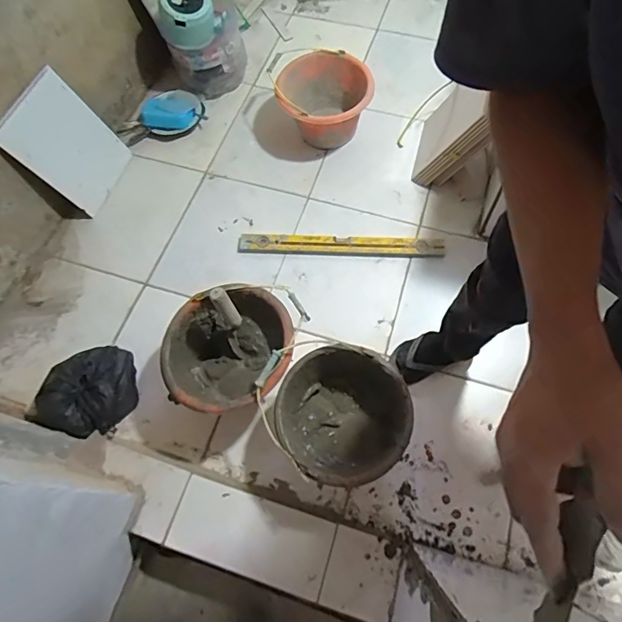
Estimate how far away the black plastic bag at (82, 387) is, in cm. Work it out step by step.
Edges: (33, 400), (138, 400)
Real span ≈ 25.1 cm
Span in pixels = 138 − 33 = 105 px
Focal length ≈ 460 px
Depth = focal length × real span ÷ span in pixels = 460 × 25.1 ÷ 105 = 110.0 cm
